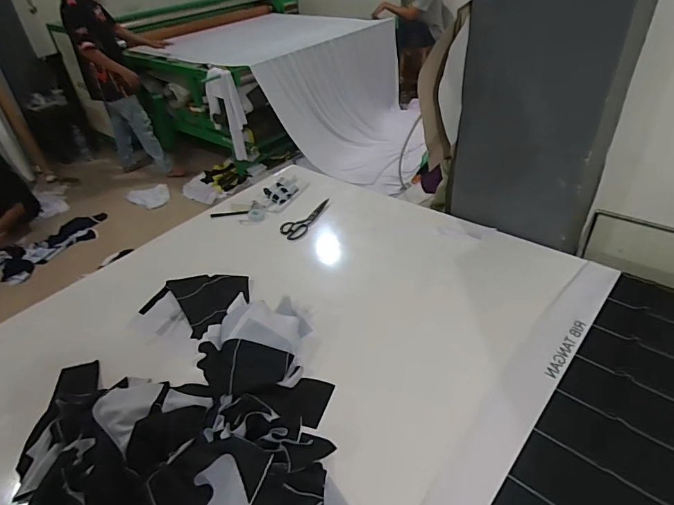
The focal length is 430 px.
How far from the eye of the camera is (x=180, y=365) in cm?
90.0

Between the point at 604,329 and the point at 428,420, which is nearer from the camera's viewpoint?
the point at 428,420

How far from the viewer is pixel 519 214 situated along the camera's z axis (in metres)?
1.123

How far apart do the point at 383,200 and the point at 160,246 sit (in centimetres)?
69.4

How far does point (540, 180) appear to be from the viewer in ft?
3.477

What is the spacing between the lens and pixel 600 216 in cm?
117.6

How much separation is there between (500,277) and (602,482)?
1.521ft

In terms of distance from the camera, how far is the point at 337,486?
26.72 inches

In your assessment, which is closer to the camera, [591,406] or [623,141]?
[591,406]

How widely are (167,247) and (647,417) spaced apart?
1205mm

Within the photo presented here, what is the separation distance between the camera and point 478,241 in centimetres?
115.3

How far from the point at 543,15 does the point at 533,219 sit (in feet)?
1.515

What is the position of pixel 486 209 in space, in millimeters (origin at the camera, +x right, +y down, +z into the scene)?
(409, -119, 1184)

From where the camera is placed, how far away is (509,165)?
1.099 m

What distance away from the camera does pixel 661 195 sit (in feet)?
3.551

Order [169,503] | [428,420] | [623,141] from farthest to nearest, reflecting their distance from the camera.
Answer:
[623,141], [428,420], [169,503]

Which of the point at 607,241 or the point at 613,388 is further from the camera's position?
the point at 607,241

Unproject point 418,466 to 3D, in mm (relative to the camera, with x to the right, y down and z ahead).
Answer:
(134, 349, 704)

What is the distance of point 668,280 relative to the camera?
3.787ft

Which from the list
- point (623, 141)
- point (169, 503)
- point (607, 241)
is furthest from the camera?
point (607, 241)

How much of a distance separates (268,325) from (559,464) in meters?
0.564

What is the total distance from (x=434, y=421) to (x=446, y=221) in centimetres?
62.4

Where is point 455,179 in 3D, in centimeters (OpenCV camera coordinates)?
(33.5, -20.7, 122.0)
